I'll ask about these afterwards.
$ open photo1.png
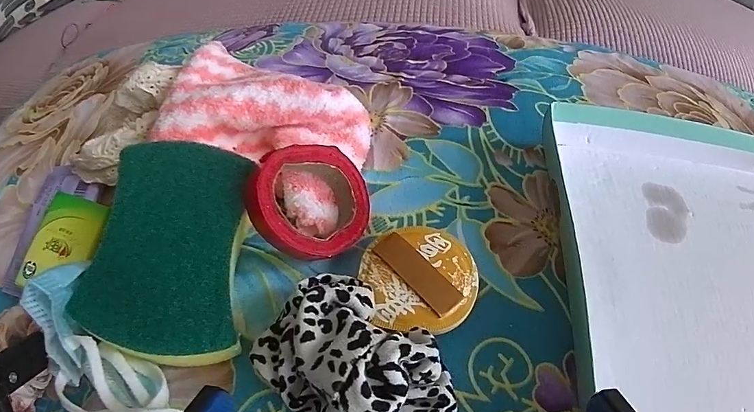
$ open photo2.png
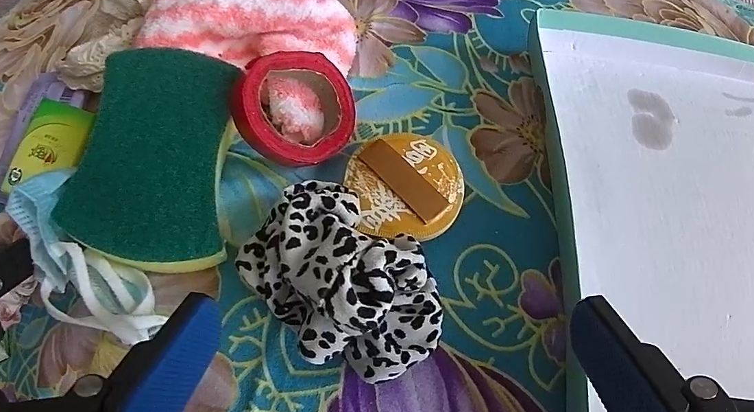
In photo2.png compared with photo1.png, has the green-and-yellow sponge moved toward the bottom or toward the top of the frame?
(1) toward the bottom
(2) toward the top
(2)
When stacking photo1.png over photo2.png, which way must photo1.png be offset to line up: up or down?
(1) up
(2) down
(1)
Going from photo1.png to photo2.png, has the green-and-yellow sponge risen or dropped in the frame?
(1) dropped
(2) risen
(2)
